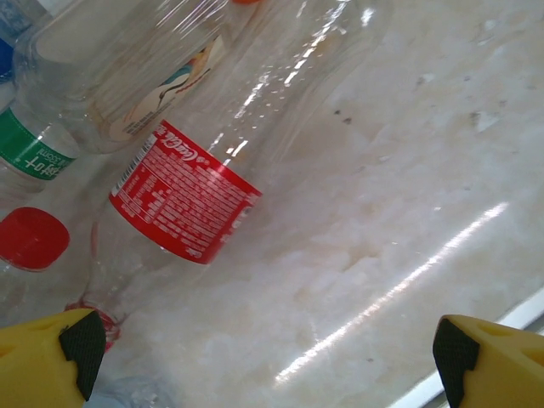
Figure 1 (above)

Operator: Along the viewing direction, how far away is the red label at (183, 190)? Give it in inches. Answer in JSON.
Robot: {"estimate_in": 5.7}
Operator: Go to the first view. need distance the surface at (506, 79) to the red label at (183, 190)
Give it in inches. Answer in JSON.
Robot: {"estimate_in": 7.9}
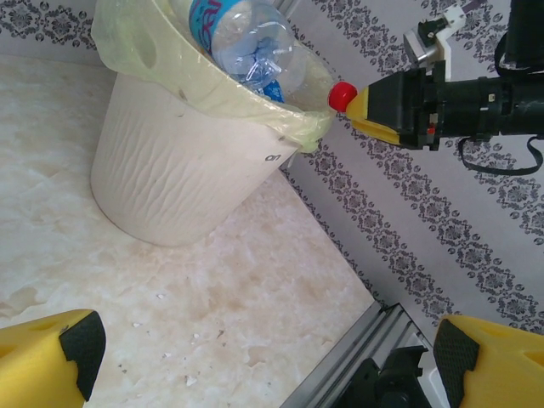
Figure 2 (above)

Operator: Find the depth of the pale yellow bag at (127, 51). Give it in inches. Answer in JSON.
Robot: {"estimate_in": 12.8}
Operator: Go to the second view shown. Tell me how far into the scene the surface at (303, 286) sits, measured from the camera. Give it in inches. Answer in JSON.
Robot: {"estimate_in": 25.1}
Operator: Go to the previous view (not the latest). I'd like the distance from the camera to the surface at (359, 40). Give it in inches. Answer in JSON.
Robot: {"estimate_in": 7.9}
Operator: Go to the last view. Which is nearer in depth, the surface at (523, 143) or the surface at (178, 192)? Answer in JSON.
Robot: {"estimate": "surface at (178, 192)"}
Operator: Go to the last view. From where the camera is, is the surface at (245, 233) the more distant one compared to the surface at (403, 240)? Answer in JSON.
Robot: {"estimate": false}
